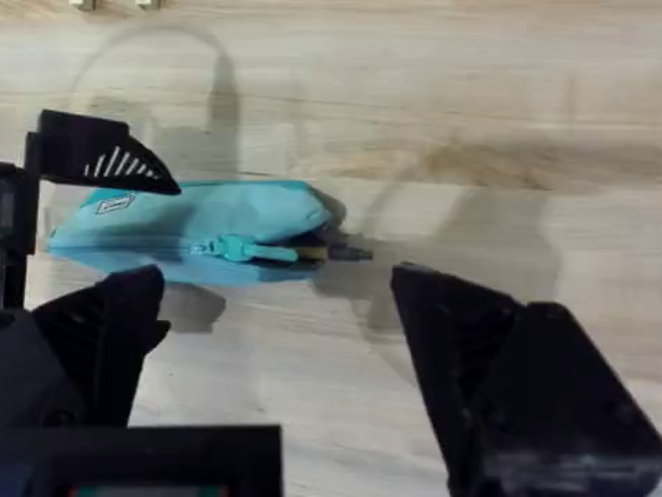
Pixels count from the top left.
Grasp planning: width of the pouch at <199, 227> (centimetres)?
8.5 cm
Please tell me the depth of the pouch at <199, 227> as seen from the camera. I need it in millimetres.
377 mm
